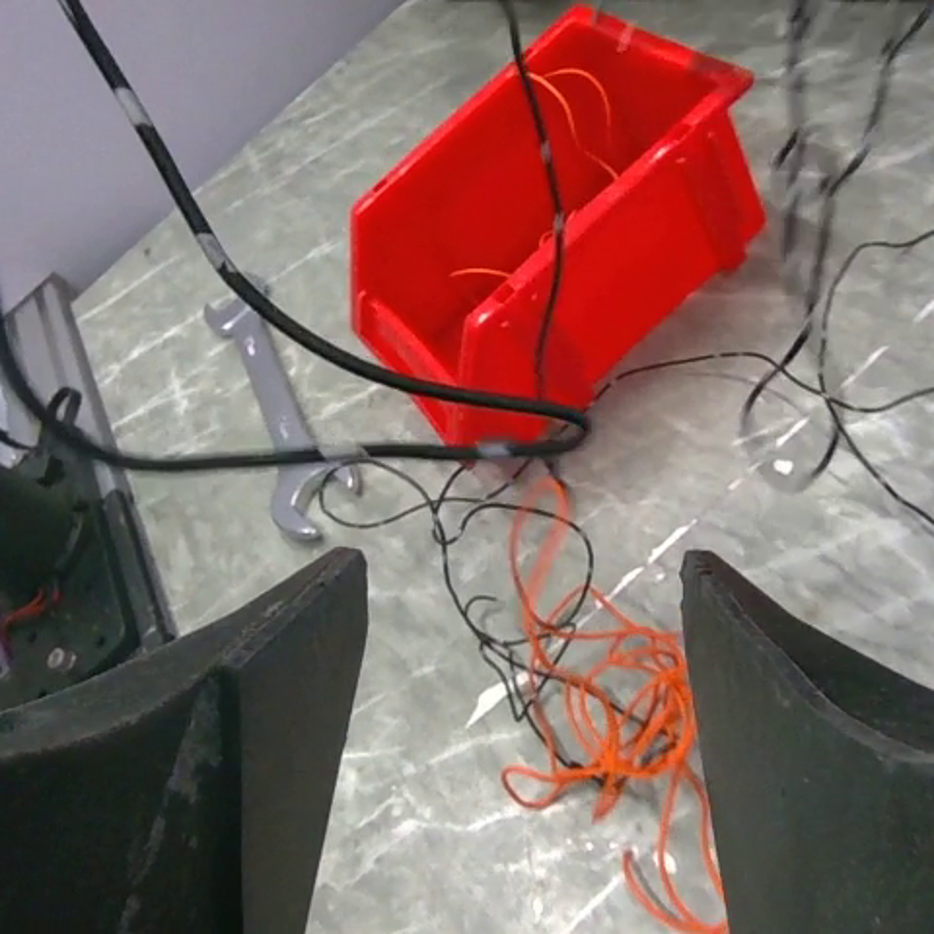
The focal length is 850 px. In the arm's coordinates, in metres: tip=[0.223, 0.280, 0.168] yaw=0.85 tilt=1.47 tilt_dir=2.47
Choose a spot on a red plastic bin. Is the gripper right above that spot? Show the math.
Red plastic bin: pixel (666, 215)
Spot straight below the gripper: (746, 773)
Offset right in the picture ≈ 0.008 m, ignoring height (the point only appears left of the landing spot because of the viewpoint)
Offset up in the picture ≈ 0.196 m
Picture right, in the arm's axes = (cos(yaw), sin(yaw)) = (cos(0.85), sin(0.85)) = (0.660, 0.751)
Picture up, in the arm's axes = (-sin(yaw), cos(yaw)) = (-0.751, 0.660)
Move = offset right · picture right + offset up · picture up = 0.008 · (0.660, 0.751) + 0.196 · (-0.751, 0.660) = (-0.142, 0.135) m
New position = tip + move = (0.223, 0.280) + (-0.142, 0.135) = (0.081, 0.415) m
Distance to move = √((-0.142)² + 0.135²) = 0.196 m
Lined up (within 0.02 m)? 0.196 ≥ 0.02, so no
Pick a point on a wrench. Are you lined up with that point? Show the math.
Wrench: pixel (236, 322)
Spot straight below the gripper: (746, 773)
Offset right in the picture ≈ -0.278 m
Offset up in the picture ≈ 0.291 m
Picture right, in the arm's axes = (cos(yaw), sin(yaw)) = (cos(0.85), sin(0.85)) = (0.660, 0.751)
Picture up, in the arm's axes = (-sin(yaw), cos(yaw)) = (-0.751, 0.660)
Move = offset right · picture right + offset up · picture up = -0.278 · (0.660, 0.751) + 0.291 · (-0.751, 0.660) = (-0.402, -0.017) m
New position = tip + move = (0.223, 0.280) + (-0.402, -0.017) = (-0.179, 0.263) m
Distance to move = √((-0.402)² + (-0.017)²) = 0.402 m
Lined up (within 0.02 m)? 0.402 ≥ 0.02, so no
